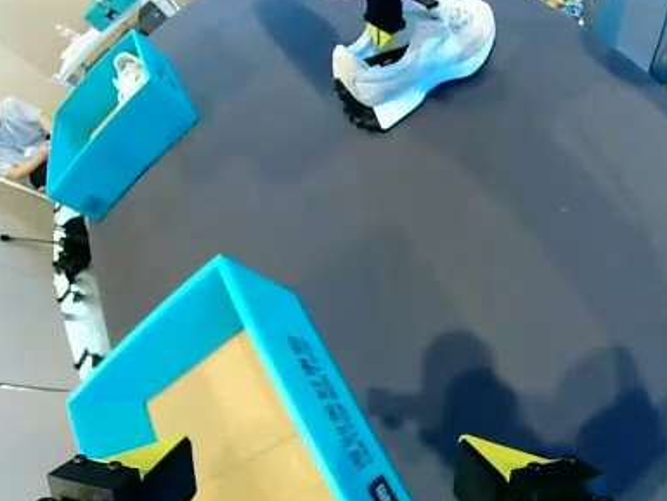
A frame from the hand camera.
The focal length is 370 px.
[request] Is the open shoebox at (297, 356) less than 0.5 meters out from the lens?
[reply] yes
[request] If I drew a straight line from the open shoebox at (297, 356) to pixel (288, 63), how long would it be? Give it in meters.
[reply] roughly 0.523 meters
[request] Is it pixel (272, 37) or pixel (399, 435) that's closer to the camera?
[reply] pixel (399, 435)
